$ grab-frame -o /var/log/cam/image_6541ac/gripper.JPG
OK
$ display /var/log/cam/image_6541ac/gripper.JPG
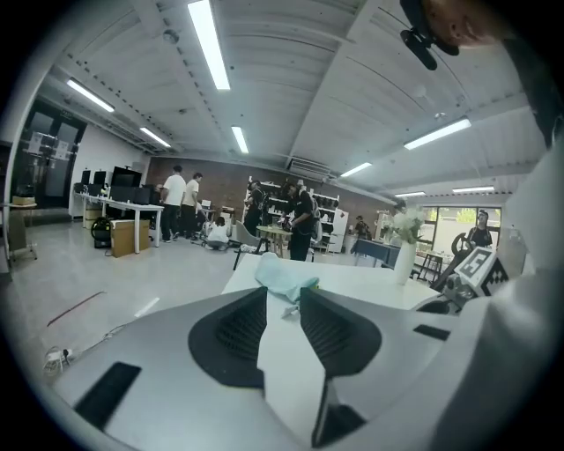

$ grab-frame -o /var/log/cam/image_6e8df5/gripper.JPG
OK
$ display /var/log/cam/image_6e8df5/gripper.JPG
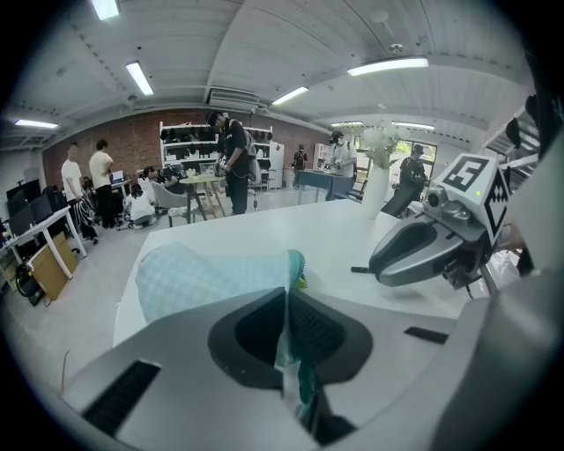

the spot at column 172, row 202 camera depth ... 3.4 feet
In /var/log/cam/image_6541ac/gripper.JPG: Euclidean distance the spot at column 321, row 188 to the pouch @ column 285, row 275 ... 15.0 feet
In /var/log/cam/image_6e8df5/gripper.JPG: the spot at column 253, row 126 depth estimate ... 11.3 feet
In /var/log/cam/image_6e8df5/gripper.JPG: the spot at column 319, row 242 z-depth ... 0.9 feet
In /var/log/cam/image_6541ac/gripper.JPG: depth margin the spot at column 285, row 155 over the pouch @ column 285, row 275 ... 10.7 feet
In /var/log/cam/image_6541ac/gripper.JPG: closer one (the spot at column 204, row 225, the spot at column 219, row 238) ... the spot at column 219, row 238
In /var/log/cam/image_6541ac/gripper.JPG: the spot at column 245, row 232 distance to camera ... 5.3 feet
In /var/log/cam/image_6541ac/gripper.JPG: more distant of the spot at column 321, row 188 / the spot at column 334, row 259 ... the spot at column 321, row 188
